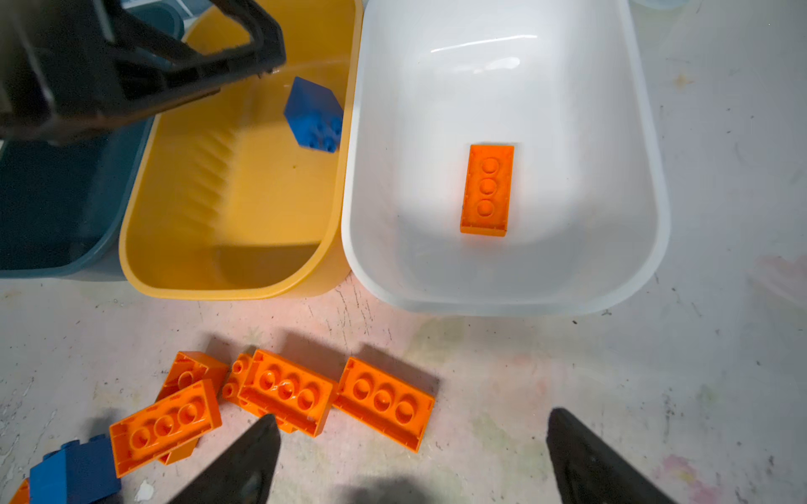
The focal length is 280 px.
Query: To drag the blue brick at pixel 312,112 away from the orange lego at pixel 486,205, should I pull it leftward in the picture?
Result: yes
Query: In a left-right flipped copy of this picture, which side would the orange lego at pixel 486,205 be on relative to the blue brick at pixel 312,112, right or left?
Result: left
